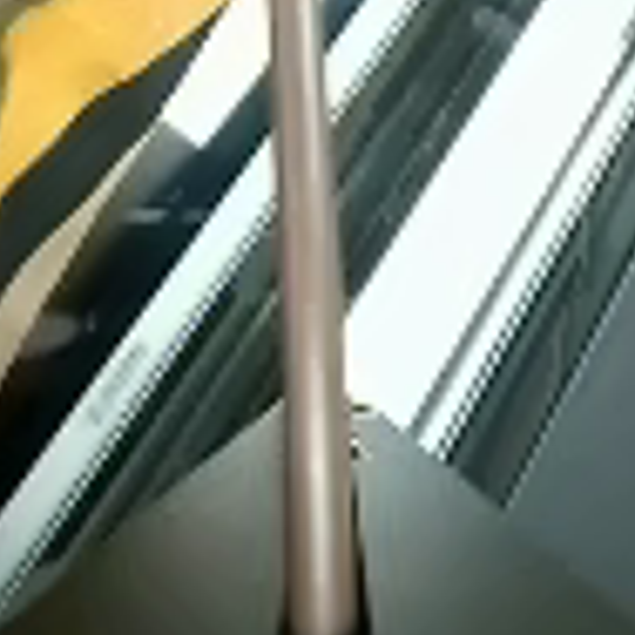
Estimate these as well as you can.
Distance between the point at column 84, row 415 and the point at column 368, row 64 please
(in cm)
around 12.2 centimetres

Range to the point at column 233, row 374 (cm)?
around 37.4 centimetres

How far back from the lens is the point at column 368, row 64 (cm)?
around 41.4 centimetres

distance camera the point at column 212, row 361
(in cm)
around 37.3 centimetres

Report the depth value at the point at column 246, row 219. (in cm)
around 38.6 centimetres

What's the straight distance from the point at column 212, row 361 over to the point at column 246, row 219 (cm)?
around 3.6 centimetres

